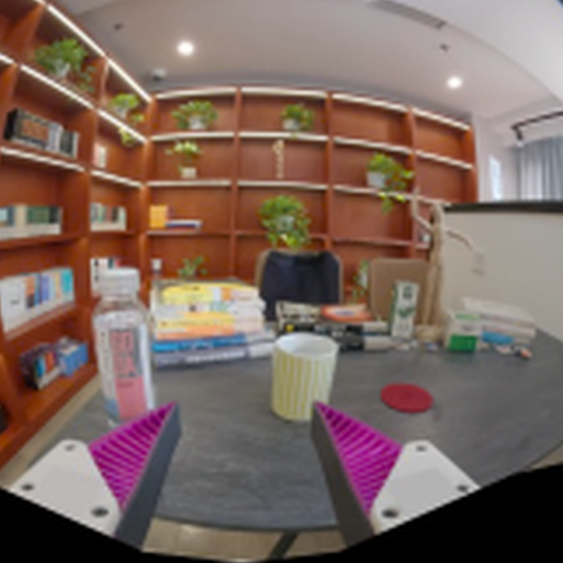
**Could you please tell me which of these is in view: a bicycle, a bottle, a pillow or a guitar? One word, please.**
Bottle

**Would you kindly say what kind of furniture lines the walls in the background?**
Wooden shelves

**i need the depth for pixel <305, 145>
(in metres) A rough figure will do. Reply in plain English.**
The camera sees pixel <305, 145> at a depth of 2.5 m.

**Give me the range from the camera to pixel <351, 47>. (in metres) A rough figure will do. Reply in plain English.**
Pixel <351, 47> sits 1.7 m from the camera.

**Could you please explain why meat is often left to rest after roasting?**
Resting helps the meat keep its juices when it is sliced.

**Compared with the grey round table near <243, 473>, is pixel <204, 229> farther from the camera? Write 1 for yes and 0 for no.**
1

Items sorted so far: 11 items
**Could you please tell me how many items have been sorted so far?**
11 items

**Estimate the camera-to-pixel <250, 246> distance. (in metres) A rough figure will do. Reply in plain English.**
Measured from the camera, pixel <250, 246> is 2.7 m away.

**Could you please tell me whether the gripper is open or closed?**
The gripper is open.

